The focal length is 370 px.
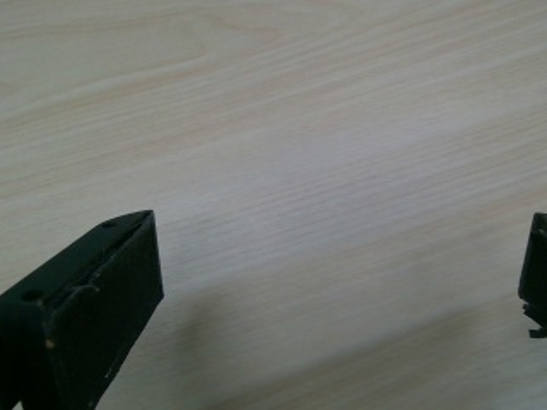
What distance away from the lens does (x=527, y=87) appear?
0.454 ft

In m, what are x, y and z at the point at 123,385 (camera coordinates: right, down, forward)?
(-0.042, 0.051, 0.109)

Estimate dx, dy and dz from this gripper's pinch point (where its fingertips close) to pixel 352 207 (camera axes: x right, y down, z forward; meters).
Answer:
(0.007, -0.007, 0.011)

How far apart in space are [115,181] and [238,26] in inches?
3.38

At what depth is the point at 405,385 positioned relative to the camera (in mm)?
102

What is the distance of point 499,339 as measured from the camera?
0.339 ft

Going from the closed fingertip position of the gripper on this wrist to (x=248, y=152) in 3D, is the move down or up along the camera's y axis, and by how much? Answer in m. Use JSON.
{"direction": "up", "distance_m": 0.027}

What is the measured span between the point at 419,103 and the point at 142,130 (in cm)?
10.8

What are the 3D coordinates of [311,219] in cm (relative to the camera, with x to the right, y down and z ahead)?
(1.3, 0.5, 12.4)

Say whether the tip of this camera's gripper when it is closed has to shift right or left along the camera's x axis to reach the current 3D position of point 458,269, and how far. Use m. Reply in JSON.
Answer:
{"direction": "right", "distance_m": 0.039}

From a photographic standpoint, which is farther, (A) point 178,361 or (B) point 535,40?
(B) point 535,40

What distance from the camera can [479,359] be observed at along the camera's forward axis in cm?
10.1

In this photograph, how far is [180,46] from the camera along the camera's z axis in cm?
16.1

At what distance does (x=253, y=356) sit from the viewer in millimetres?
109

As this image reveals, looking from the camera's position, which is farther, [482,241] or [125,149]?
[125,149]

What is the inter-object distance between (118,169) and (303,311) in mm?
83

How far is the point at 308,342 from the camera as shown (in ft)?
0.357

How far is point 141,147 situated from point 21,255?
0.052 meters

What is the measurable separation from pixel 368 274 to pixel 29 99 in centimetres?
14.6

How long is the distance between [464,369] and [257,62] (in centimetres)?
13.4

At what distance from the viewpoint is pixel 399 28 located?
158 millimetres

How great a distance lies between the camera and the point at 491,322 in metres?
0.105

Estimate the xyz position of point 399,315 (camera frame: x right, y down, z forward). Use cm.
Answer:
(3.8, 3.3, 10.8)

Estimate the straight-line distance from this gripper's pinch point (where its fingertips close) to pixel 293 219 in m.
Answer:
0.019

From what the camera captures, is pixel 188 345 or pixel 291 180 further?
pixel 291 180
